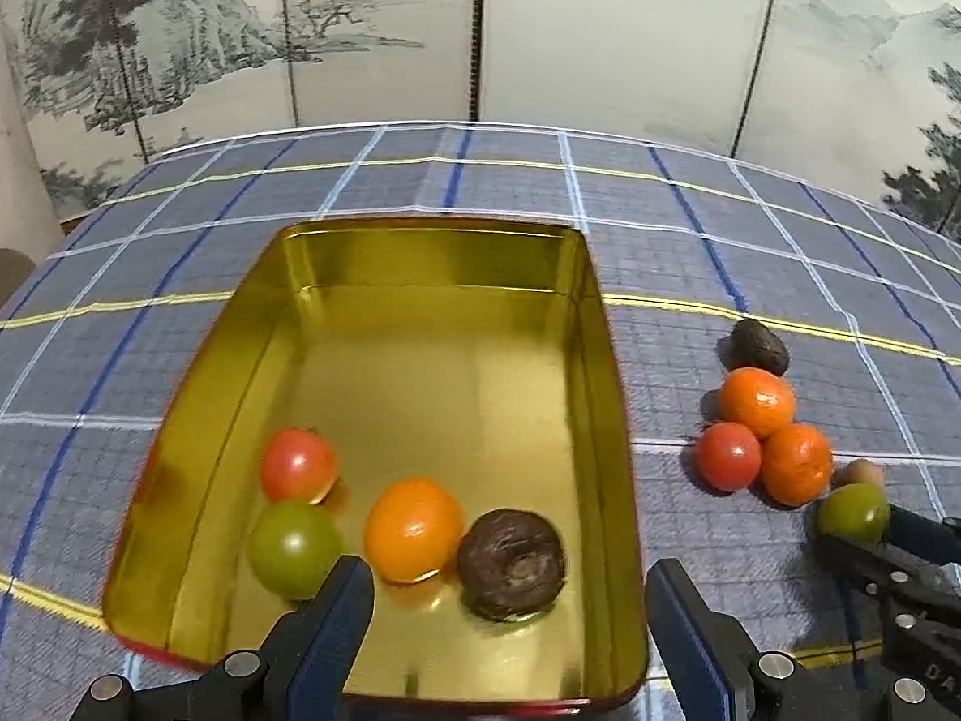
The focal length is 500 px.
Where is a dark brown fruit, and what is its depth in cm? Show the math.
Location: (511, 551)
Edge pixels: (500, 509), (521, 615)
Apparent span = sqrt((521 - 500)**2 + (615 - 509)**2) = 108 px
Actual span ~ 3.7 cm
Depth = focal length * actual span / apparent span = 500 * 3.7 / 108 = 17.1 cm
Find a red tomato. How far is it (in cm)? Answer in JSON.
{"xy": [299, 467], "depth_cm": 18.0}
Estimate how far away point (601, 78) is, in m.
0.695
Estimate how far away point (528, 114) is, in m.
0.765
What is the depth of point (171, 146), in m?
0.930
